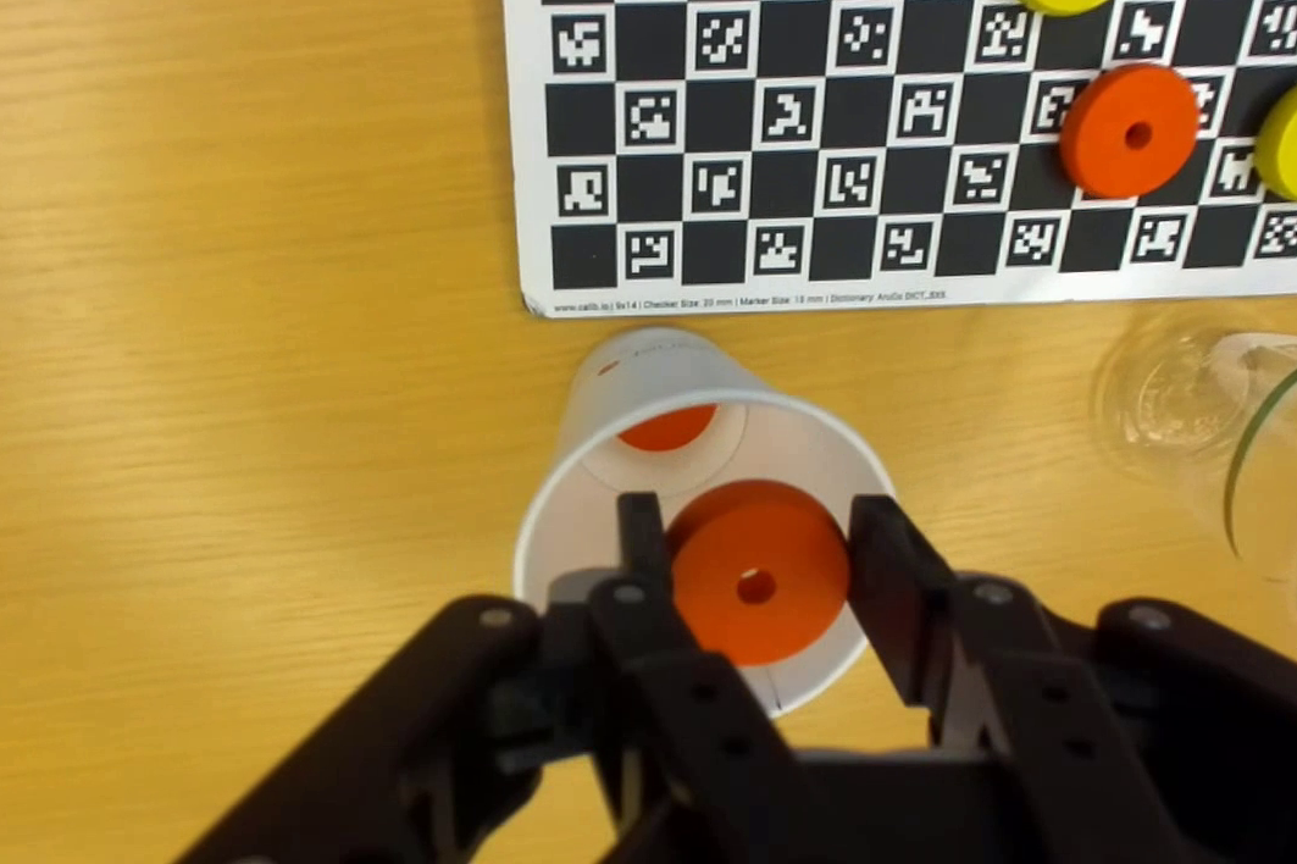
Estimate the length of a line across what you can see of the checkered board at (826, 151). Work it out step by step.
Real span ~ 22.2 cm
Opposite edges: (514, 151), (1252, 151)
Span in pixels = 1252 - 514 = 738 px
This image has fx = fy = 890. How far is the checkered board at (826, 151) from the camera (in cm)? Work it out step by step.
Depth = focal length * real span / span in pixels = 890 * 22.2 / 738 = 26.8 cm
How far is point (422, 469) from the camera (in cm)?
30.8
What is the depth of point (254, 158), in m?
0.268
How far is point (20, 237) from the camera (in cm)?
27.3
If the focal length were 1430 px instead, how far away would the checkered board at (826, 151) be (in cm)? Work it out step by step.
Depth = focal length * real span / span in pixels = 1430 * 22.2 / 738 = 43.0 cm
